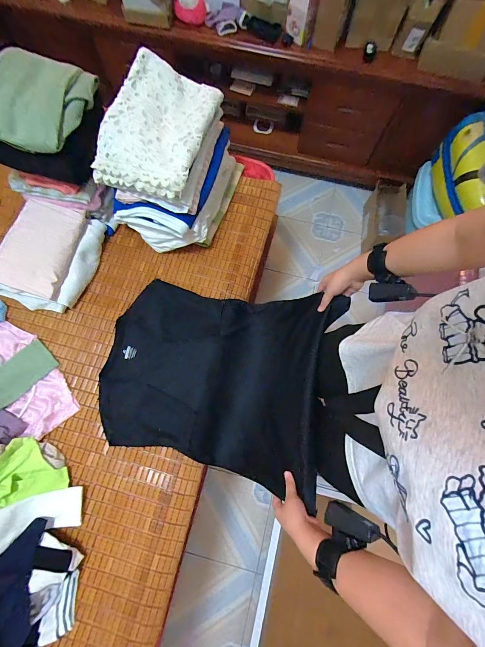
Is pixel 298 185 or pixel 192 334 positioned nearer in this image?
pixel 192 334

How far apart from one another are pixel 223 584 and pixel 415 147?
6.651 ft

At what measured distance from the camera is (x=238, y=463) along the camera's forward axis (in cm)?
65.0

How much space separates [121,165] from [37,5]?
95.0 centimetres

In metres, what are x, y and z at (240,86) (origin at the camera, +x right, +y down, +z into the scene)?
(-0.010, -1.057, 1.281)

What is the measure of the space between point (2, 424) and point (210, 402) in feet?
1.641

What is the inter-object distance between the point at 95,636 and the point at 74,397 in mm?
505

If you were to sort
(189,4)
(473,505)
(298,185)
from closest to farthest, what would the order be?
1. (473,505)
2. (189,4)
3. (298,185)

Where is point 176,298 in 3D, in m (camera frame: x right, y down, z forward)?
(-0.179, -0.069, 0.785)

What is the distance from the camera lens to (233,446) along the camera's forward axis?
669 mm

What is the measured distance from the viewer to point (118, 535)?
66.4 cm

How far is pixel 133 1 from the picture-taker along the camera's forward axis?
950 millimetres

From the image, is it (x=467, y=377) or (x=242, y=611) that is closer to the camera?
(x=467, y=377)

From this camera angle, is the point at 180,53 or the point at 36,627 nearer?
the point at 36,627

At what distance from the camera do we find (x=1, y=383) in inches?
28.65

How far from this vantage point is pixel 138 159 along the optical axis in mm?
621

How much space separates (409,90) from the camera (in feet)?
3.689

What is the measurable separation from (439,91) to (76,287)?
151.6 cm

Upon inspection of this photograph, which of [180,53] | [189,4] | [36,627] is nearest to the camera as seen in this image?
[36,627]

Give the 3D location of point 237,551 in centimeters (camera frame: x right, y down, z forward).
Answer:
(-1.9, 86.2, 108.9)

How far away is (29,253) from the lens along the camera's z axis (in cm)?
71.0

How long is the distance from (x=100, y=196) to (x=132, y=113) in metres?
0.227

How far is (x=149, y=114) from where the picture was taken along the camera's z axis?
64.5 centimetres
